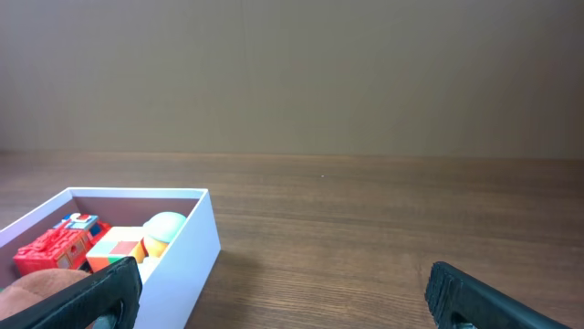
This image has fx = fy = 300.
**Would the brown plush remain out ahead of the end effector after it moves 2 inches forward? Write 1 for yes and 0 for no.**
1

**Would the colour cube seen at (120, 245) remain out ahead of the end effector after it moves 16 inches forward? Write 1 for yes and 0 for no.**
0

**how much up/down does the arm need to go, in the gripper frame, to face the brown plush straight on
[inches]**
down 4.5 inches

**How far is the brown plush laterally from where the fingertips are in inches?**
left 7.8 inches

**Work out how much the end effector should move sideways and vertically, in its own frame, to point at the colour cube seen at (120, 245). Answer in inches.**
left 7.3 inches and down 5.7 inches

